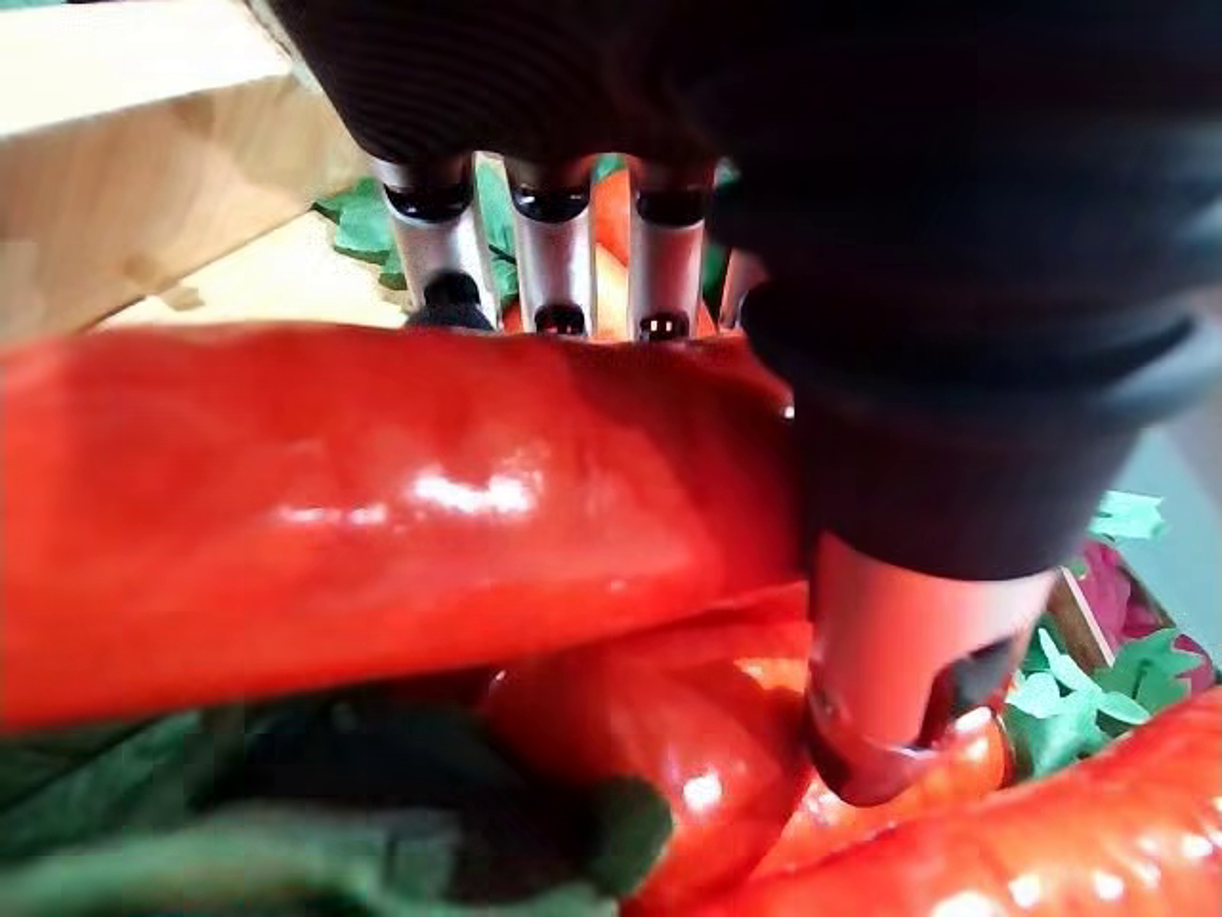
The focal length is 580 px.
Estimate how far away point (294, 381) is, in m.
0.07
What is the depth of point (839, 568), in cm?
7.1
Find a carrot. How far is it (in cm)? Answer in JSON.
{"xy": [252, 511], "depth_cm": 6.5}
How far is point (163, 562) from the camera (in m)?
0.06
